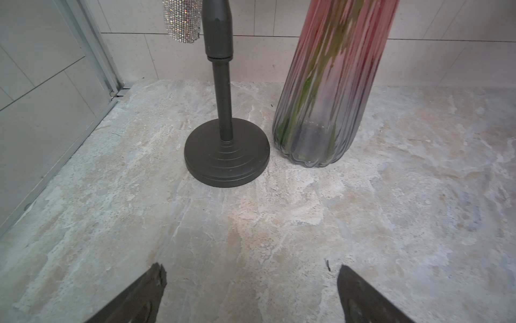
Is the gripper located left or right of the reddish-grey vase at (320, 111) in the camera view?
Left
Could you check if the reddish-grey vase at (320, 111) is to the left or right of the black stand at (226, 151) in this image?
Right
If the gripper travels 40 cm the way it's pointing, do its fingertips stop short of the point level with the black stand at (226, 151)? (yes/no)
No
